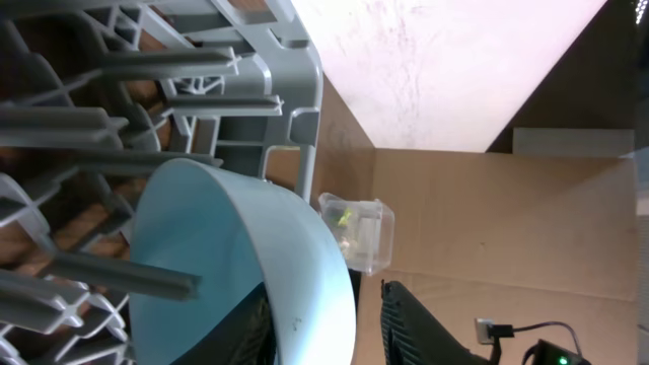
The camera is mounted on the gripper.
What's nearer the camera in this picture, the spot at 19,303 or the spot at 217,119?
the spot at 19,303
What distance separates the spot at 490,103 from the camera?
65.5 centimeters
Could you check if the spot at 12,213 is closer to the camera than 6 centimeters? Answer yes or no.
no
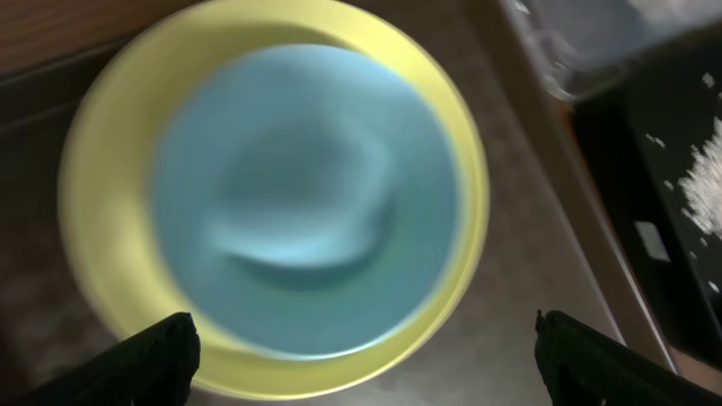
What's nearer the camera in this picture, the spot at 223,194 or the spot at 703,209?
the spot at 223,194
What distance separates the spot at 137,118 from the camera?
16.3 centimeters
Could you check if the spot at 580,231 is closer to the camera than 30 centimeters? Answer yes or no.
yes
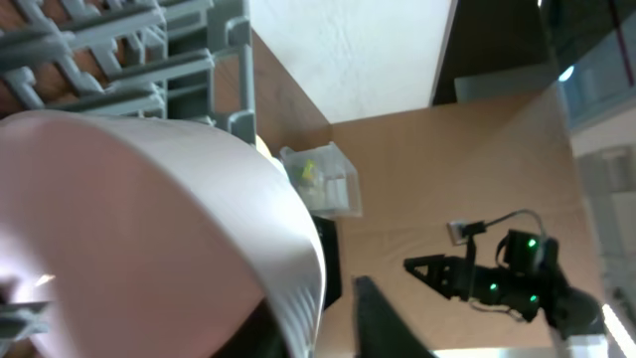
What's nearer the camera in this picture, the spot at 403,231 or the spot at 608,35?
the spot at 403,231
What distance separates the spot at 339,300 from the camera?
95.5 centimeters
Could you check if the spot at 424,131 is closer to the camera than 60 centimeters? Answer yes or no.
no
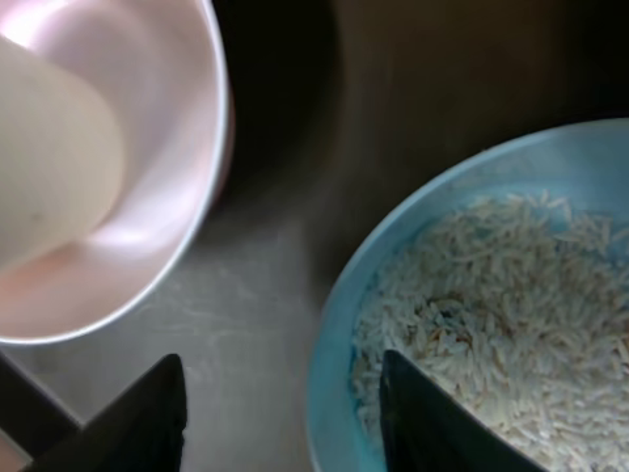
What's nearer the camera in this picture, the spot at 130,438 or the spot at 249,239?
the spot at 130,438
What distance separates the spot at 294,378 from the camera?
15.1 centimeters
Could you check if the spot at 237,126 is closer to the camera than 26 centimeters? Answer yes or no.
yes
